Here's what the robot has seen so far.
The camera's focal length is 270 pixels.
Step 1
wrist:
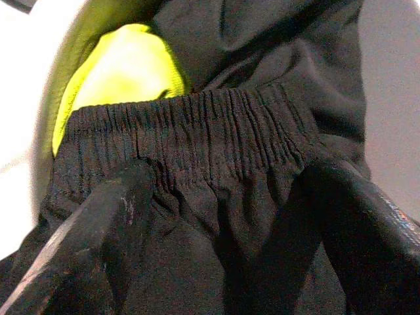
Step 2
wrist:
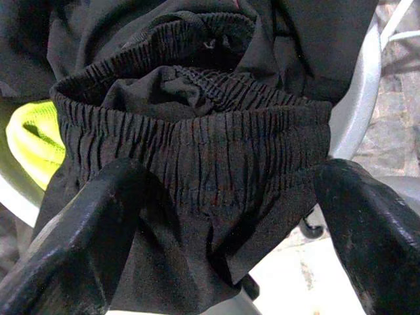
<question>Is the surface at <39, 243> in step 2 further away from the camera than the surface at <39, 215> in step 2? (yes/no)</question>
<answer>no</answer>
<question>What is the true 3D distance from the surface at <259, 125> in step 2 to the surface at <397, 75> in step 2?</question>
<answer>about 0.906 m</answer>
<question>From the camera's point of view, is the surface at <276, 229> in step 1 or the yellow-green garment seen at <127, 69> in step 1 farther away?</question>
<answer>the yellow-green garment seen at <127, 69> in step 1</answer>
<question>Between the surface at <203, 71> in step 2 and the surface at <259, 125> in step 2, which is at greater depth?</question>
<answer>the surface at <203, 71> in step 2</answer>
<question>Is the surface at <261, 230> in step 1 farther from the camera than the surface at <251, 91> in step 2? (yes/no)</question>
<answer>no</answer>
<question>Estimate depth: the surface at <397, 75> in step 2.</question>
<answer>about 0.789 m</answer>
